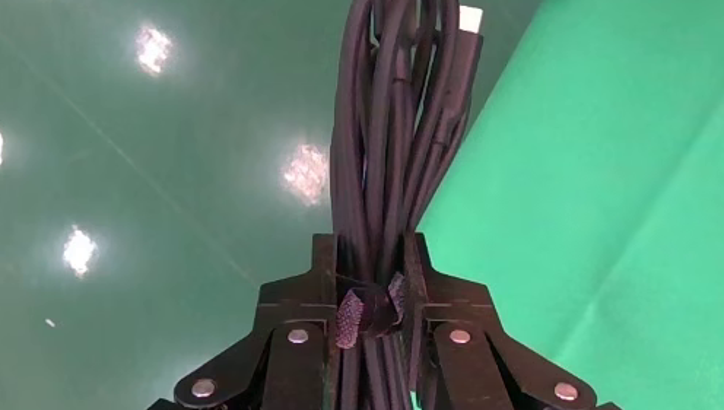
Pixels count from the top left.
**checking depth order, point (x=355, y=235) or point (x=445, y=237) nearer the camera?**
point (x=355, y=235)

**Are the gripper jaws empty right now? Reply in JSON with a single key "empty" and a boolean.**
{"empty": false}

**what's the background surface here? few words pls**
glossy dark green surface, brighter green area at right

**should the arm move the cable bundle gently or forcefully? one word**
Gently

**Camera distance of point (x=556, y=384)?**
roughly 10.9 centimeters

**Of point (x=526, y=396) and point (x=444, y=111), is the latter farther from the camera? (Y/N)**
Y

**From this vantage point, how far off is the long narrow hank seen at (x=397, y=164)?**
roughly 15.4 centimeters

